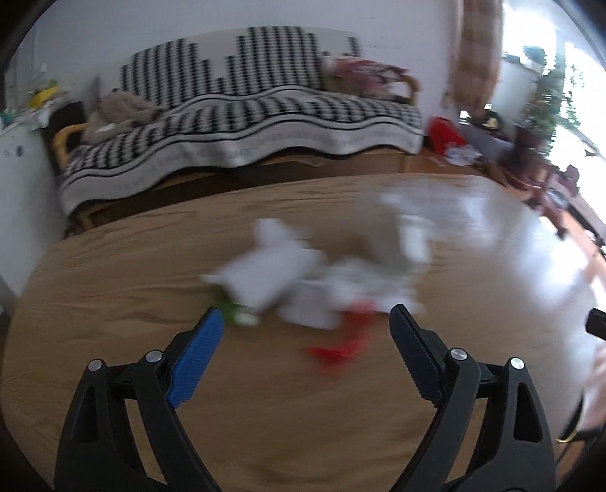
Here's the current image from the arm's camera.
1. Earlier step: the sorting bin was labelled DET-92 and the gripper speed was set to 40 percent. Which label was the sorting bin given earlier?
DET-92
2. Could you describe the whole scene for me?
A black two-fingered gripper is held over a wooden table where several white, red and green items look smeared by motion. Behind the table is a sofa with wooden arms, draped in a black-and-white patterned cover. Bright light comes in on the right, near a curtain and a leafy plant.
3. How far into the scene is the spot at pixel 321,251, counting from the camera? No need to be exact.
27 cm
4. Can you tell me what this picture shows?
It shows a gripper's two black fingers reaching over a wooden table with some blurry white, red and green items on it, in a room with a sofa.
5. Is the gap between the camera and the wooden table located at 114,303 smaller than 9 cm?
No
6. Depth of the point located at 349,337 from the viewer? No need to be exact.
20 cm
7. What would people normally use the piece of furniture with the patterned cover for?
Sitting or lounging on
